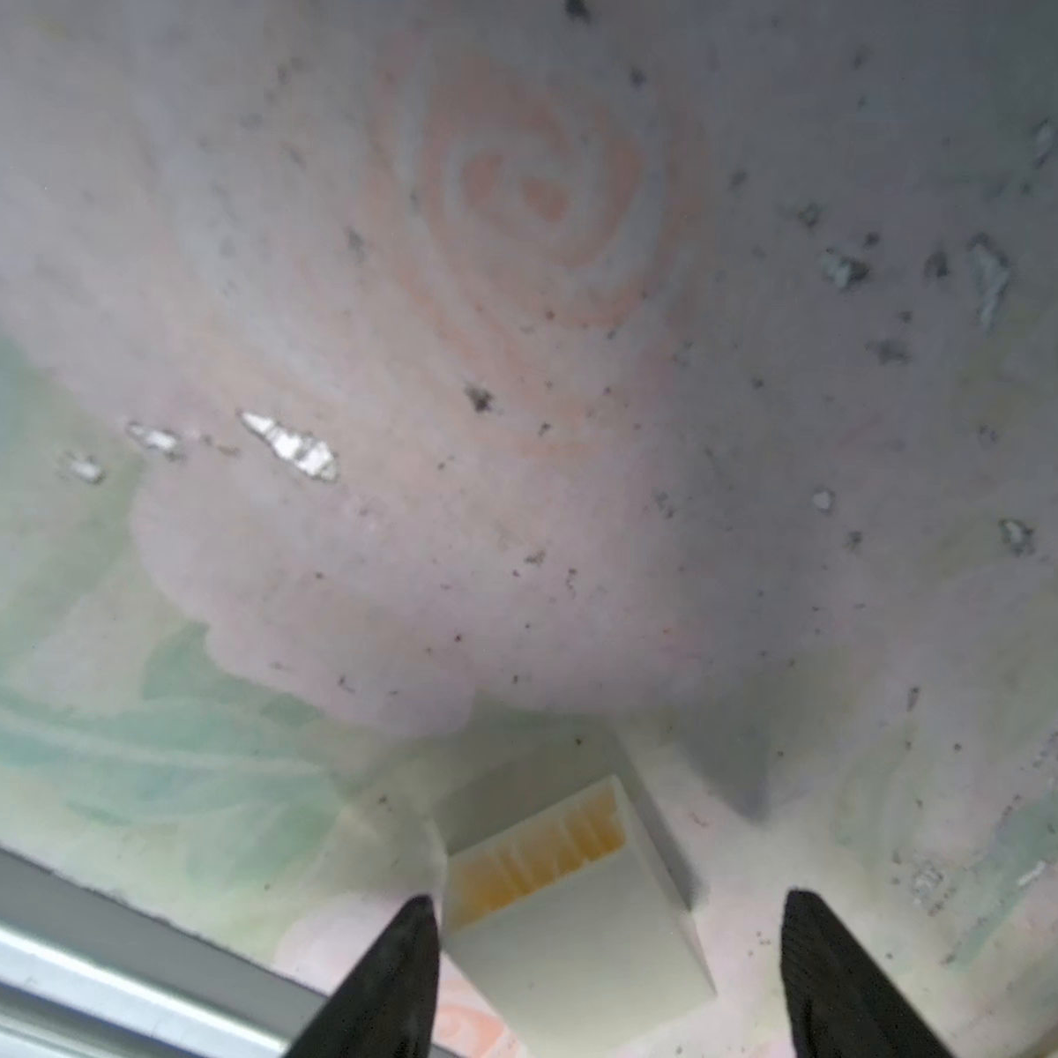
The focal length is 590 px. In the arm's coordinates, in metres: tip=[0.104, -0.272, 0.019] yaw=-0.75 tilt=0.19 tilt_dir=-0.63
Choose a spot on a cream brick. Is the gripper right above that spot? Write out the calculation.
Cream brick: pixel (571, 924)
Spot straight below the gripper: (606, 912)
Gap right in the picture: about -0.006 m
Gap up in the picture: about 0.004 m
Picture right, in the arm's axes = (cos(yaw), sin(yaw)) = (cos(-0.75), sin(-0.75)) = (0.732, -0.682)
Picture up, in the arm's axes = (-sin(yaw), cos(yaw)) = (0.682, 0.732)
Move = gap right * picture right + gap up * picture up = -0.006 * (0.732, -0.682) + 0.004 * (0.682, 0.732) = (-0.002, 0.007) m
New position = tip + move = (0.104, -0.272) + (-0.002, 0.007) = (0.102, -0.265) m
Distance to move = sqrt((-0.002)^2 + 0.007^2) = 0.007 m
Lined up (within 0.02 m)? 0.007 < 0.02, so yes
